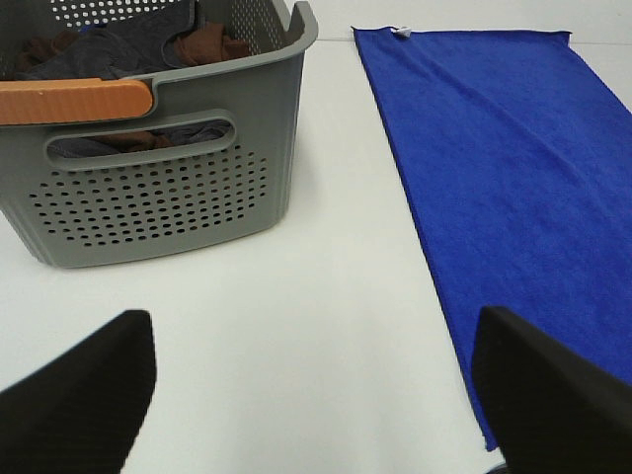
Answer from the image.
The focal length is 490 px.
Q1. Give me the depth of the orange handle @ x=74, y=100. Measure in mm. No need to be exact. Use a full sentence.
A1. Seen from the camera, the orange handle @ x=74, y=100 lies at a depth of 279mm.

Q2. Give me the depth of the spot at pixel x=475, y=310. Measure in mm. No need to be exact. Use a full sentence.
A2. Seen from the camera, the spot at pixel x=475, y=310 lies at a depth of 423mm.

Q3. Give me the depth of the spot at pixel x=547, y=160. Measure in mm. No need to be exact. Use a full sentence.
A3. Seen from the camera, the spot at pixel x=547, y=160 lies at a depth of 562mm.

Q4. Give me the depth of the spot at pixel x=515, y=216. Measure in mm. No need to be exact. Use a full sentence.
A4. Seen from the camera, the spot at pixel x=515, y=216 lies at a depth of 500mm.

